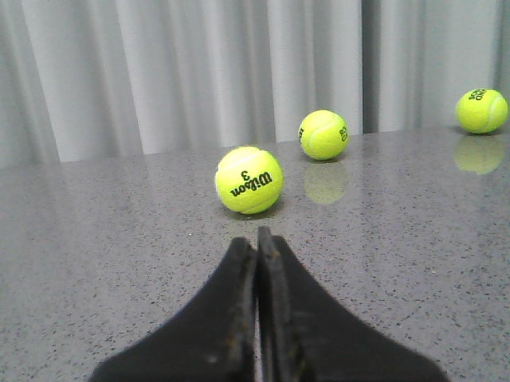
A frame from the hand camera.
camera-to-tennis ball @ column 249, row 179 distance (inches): 14.4
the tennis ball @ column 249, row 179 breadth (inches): 2.6
